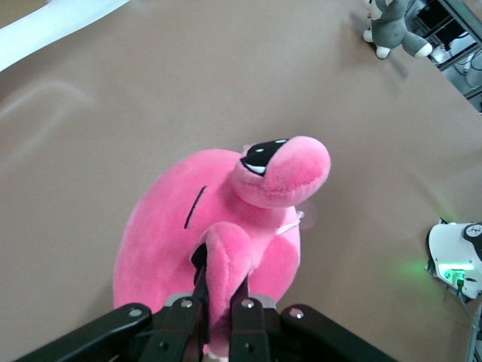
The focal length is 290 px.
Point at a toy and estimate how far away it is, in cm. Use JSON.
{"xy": [224, 200], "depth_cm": 17.5}
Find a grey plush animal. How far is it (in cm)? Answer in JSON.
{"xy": [388, 32], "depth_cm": 96.0}
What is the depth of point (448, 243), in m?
0.75
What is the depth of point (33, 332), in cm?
42.2
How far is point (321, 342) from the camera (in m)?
0.09
